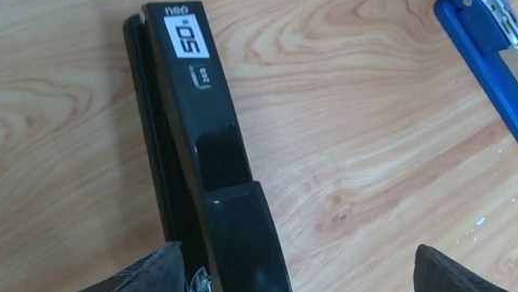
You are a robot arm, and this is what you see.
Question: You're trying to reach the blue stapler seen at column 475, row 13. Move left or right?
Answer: right

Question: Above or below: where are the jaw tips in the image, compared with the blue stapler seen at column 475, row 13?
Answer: below

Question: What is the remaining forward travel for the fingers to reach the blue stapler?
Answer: 19.0 centimetres

